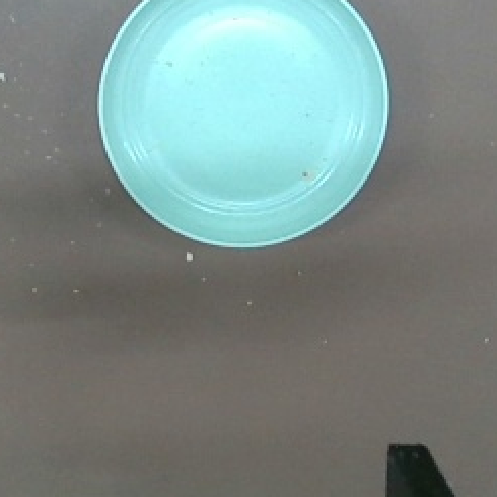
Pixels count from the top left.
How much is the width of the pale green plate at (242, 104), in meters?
I'd estimate 0.198 m.
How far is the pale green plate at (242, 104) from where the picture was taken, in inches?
It's roughly 21.9 in from the lens.
